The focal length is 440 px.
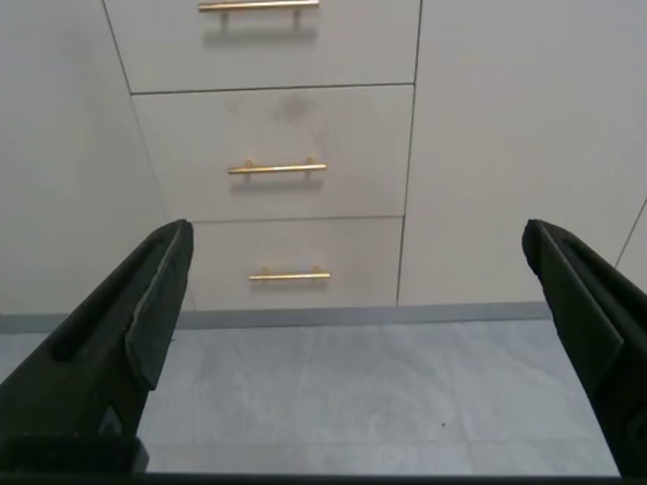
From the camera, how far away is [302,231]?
0.799m

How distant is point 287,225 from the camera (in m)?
0.790

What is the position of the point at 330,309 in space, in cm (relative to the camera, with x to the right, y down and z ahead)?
(1.5, 14.4, 94.4)

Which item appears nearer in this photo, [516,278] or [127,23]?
[127,23]

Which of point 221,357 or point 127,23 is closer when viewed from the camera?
point 127,23

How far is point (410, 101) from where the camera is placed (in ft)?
2.143

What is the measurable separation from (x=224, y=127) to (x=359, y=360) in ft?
1.718

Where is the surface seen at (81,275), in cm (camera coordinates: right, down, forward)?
(-47.9, 6.6, 86.7)

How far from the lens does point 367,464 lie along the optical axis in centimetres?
77.4

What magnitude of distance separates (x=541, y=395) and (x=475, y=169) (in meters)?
0.461

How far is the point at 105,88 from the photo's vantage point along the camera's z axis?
2.040 feet

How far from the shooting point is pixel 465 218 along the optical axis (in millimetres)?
795

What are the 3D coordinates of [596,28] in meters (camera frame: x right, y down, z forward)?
(0.376, -0.295, 0.594)

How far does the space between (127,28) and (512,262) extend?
0.771m

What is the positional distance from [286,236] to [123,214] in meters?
0.287

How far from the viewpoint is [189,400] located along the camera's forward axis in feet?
2.772

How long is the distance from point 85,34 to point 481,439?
90.6 centimetres

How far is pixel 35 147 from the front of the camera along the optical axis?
2.244ft

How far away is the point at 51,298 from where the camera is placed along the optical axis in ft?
2.993

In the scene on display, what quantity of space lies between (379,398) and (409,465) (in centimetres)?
12.7
